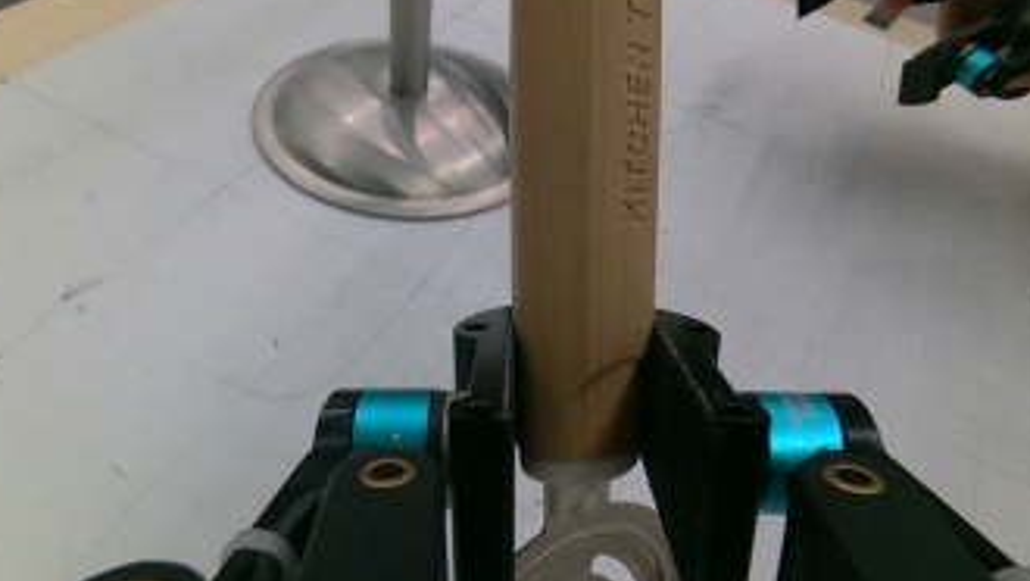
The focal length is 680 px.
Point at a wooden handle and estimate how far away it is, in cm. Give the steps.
Position in the image: (585, 1)
Edges: (513, 221), (653, 221)
Size in pixels = 653 − 513 = 140 px
Real size ≈ 2.0 cm
Depth = focal length × real size / size in pixels = 680 × 2.0 / 140 = 9.7 cm
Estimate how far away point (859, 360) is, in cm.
28.5
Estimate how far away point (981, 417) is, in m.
0.28
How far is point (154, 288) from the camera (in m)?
0.25
